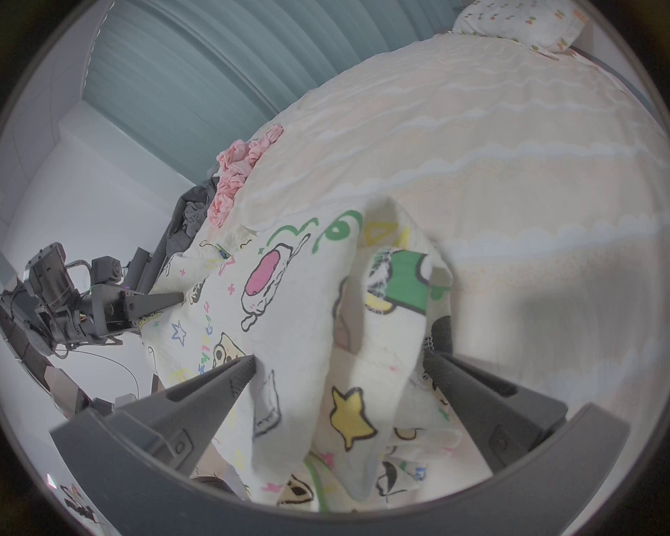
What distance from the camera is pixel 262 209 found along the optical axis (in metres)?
0.260

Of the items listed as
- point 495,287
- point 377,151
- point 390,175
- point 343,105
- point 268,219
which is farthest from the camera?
point 343,105

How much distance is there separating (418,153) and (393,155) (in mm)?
26

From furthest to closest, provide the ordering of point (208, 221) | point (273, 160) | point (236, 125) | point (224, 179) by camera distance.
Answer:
point (236, 125) → point (208, 221) → point (224, 179) → point (273, 160)

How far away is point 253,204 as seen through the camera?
0.289 m

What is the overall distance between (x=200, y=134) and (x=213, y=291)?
214.7 centimetres

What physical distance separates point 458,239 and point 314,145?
10.39 inches

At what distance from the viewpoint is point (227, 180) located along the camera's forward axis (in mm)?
443

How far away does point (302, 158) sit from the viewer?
0.842 feet

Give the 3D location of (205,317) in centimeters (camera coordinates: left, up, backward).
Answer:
(10.3, -3.9, -12.2)

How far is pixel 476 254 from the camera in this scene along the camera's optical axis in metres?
0.083

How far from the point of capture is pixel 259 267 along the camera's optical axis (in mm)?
99

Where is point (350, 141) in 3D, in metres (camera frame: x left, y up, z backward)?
(-0.021, 0.165, -0.205)

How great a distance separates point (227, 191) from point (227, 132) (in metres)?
1.512

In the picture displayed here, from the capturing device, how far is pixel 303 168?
0.240 metres

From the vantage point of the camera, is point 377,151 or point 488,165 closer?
point 488,165

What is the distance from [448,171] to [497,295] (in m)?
0.096

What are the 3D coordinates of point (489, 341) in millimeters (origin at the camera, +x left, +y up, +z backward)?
(-73, -34, -65)

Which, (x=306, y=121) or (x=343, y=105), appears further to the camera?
(x=306, y=121)

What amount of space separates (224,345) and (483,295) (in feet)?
0.507

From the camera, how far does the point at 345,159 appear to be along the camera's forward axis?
0.192 metres

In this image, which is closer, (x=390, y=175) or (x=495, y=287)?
(x=495, y=287)

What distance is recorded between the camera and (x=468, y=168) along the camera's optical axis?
104 mm
